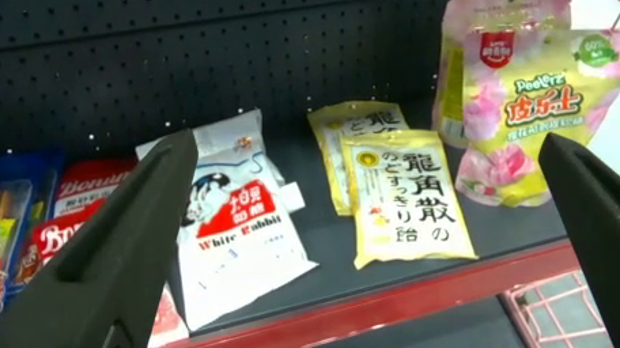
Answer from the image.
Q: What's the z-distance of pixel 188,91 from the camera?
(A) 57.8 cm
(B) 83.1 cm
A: A
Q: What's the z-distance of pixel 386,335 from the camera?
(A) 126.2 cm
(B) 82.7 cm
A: B
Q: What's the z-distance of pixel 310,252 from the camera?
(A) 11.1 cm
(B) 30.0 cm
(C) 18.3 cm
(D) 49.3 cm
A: D
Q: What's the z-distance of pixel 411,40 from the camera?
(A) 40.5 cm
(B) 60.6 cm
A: B
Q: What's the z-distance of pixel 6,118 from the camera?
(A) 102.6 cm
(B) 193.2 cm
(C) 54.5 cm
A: C
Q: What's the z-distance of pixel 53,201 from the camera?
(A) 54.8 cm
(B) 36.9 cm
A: A
